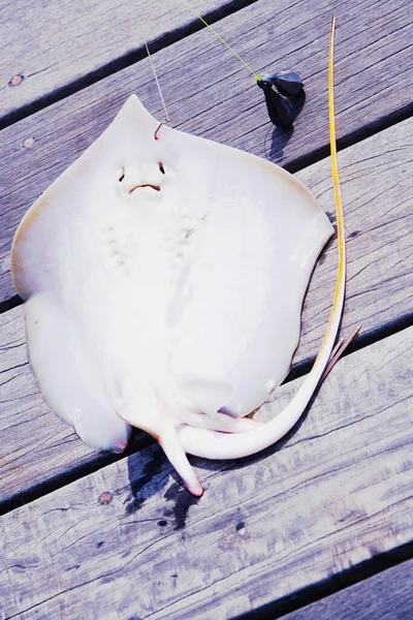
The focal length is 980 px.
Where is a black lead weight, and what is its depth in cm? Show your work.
Location: (283, 96)
Endpoints: (279, 71), (288, 126)
Span in the image = √((288 - 279)² + (126 - 71)²) = 56 px
Physical span ≈ 6.0 cm
Distance = focal length · physical span / span in the image = 980 · 6.0 / 56 = 105.0 cm
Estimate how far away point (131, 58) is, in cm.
119.6
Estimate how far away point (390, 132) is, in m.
1.061
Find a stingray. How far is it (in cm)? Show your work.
Location: (169, 290)
Endpoints: (132, 95), (194, 492)
Span in the image = √((194 - 132)² + (492 - 95)²) = 402 px
Physical span ≈ 40.6 cm
Distance = focal length · physical span / span in the image = 980 · 40.6 / 402 = 99.0 cm
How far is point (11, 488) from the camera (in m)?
1.035
